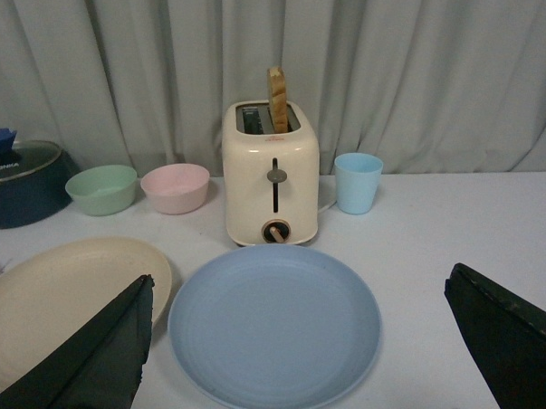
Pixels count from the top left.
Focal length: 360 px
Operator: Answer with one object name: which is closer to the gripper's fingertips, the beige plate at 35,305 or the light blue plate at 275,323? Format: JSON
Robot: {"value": "light blue plate"}
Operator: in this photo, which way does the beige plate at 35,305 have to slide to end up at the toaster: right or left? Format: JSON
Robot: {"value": "right"}
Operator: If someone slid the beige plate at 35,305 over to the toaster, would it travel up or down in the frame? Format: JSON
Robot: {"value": "up"}
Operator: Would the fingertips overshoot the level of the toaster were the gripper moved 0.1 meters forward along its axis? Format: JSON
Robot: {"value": false}
